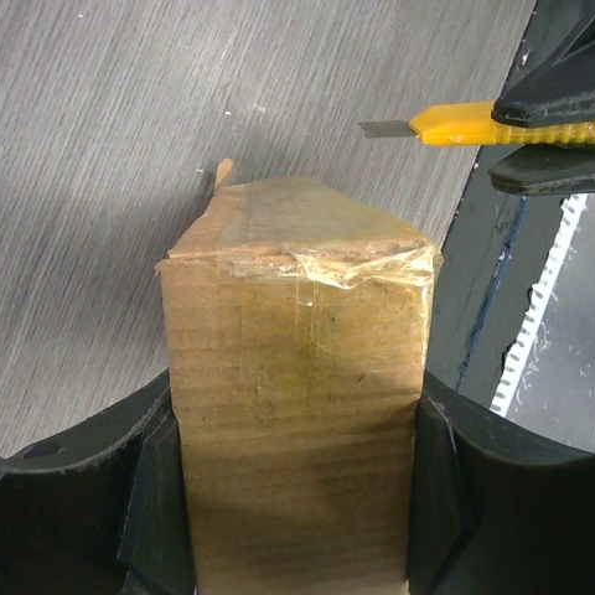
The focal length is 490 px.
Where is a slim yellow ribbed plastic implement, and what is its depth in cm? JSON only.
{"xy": [458, 123], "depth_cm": 14.6}
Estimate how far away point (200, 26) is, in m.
0.246
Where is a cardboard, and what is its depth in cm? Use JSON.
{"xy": [299, 288], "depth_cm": 8.7}
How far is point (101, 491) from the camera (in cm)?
6.3
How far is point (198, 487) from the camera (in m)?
0.096
